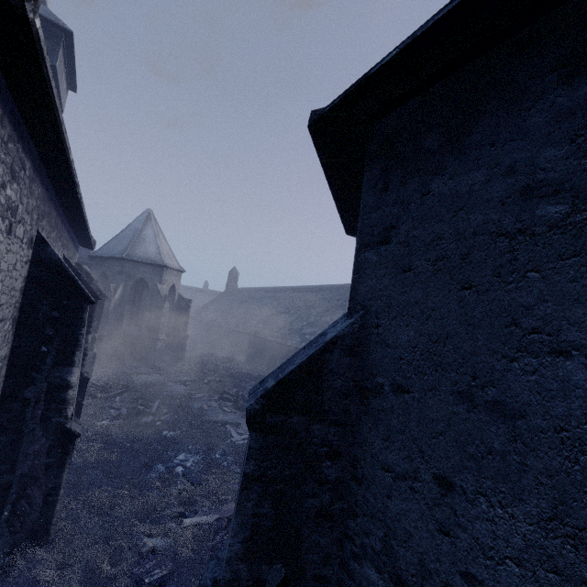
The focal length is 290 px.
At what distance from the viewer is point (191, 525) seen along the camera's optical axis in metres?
6.26

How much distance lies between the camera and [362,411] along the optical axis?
290 centimetres

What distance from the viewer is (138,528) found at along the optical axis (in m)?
5.91

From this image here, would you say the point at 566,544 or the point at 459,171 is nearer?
the point at 566,544

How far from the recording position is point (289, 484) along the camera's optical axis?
110 inches

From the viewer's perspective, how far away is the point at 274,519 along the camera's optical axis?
2.77 meters

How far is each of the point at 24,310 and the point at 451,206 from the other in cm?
668

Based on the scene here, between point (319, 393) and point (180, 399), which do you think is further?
point (180, 399)

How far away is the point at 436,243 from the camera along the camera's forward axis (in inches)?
99.8

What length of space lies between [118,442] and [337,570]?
380 inches

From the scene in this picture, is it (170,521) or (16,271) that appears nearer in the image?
(16,271)

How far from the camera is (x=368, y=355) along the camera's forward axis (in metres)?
2.96

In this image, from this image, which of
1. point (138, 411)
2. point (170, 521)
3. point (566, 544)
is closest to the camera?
point (566, 544)

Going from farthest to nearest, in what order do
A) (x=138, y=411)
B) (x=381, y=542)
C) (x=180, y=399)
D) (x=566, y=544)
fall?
(x=180, y=399)
(x=138, y=411)
(x=381, y=542)
(x=566, y=544)

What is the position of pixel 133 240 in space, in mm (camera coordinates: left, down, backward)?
(11818, -3894, -21672)

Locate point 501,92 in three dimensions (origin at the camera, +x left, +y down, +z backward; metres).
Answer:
(-1.62, -1.57, -2.28)

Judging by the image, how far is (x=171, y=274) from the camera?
22.9 metres

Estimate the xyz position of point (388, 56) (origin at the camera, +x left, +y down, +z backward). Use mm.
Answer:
(-785, -1960, -2426)

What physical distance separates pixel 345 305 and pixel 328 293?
15.5ft

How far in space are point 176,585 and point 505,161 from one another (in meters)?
7.38

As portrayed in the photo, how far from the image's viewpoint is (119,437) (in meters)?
10.3

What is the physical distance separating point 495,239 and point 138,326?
916 inches

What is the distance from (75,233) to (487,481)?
1253 cm
